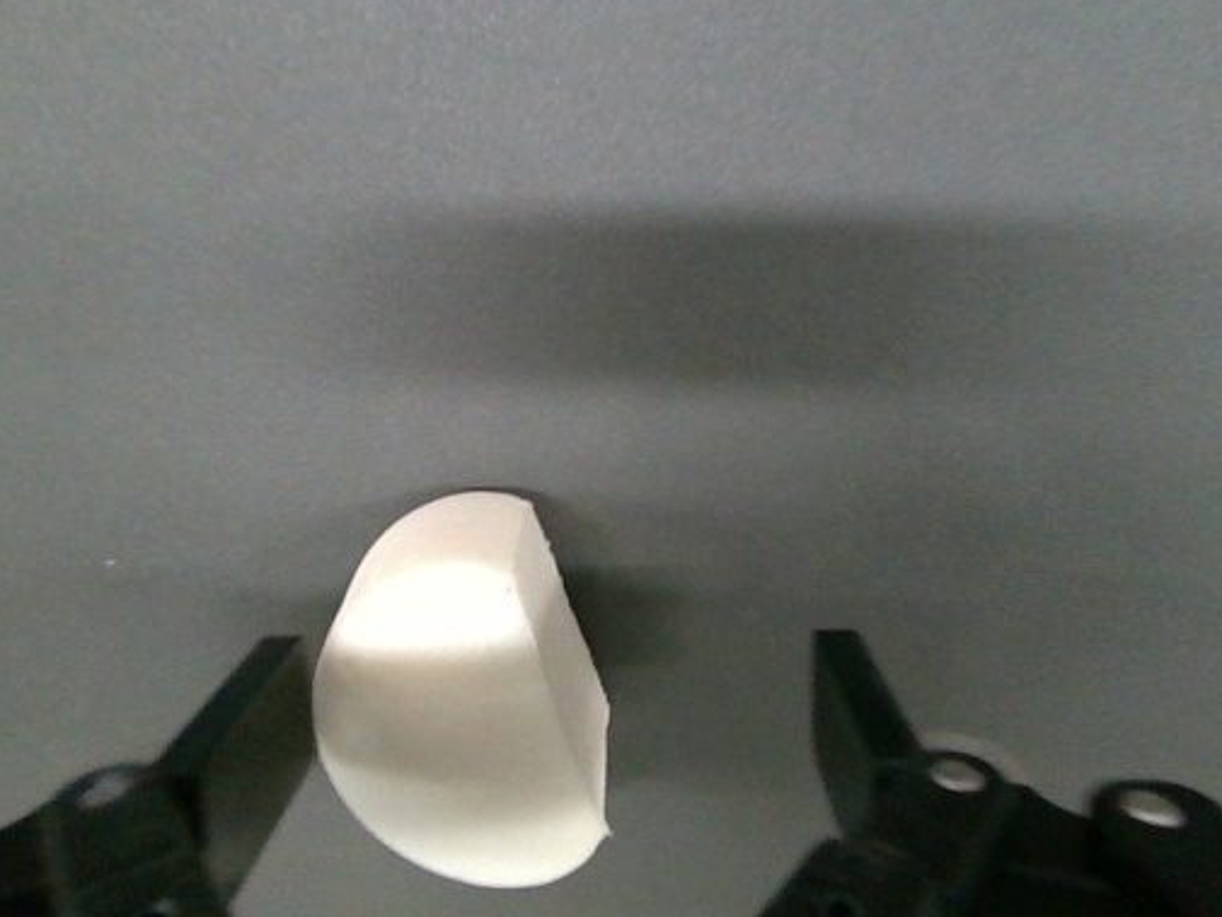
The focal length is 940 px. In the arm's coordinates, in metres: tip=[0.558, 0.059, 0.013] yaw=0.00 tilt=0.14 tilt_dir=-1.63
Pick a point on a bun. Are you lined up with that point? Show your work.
Bun: pixel (460, 727)
Spot straight below the gripper: (565, 701)
Offset right in the picture ~ -0.015 m
Offset up in the picture ~ 0.007 m, after correcting for the viewing angle (in raw pixels, the point is below the landing spot)
Picture right, in the arm's axes = (cos(yaw), sin(yaw)) = (cos(0.00), sin(0.00)) = (1.000, 0.000)
Picture up, in the arm's axes = (-sin(yaw), cos(yaw)) = (0.000, 1.000)
Move = offset right * picture right + offset up * picture up = -0.015 * (1.000, 0.000) + 0.007 * (0.000, 1.000) = (-0.015, 0.007) m
New position = tip + move = (0.558, 0.059) + (-0.015, 0.007) = (0.543, 0.066) m
Distance to move = sqrt((-0.015)**2 + 0.007**2) = 0.017 m
Lined up (within 0.02 m)? 0.017 < 0.02, so yes
